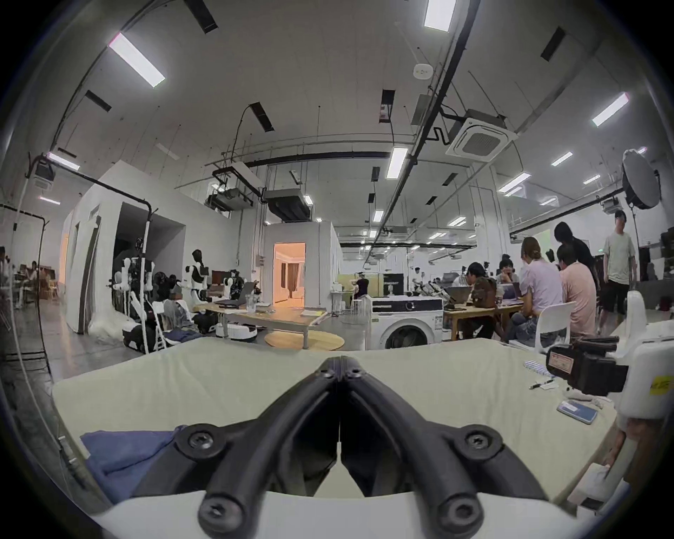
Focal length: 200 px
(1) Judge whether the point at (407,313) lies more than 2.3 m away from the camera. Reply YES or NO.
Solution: NO
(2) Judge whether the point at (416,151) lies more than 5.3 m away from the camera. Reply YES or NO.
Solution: NO
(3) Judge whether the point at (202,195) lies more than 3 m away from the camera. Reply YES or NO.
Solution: YES
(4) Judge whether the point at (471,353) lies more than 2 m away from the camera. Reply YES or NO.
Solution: NO
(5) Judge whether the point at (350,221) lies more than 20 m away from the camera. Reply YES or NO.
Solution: NO
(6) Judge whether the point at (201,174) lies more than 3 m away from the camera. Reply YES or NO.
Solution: YES
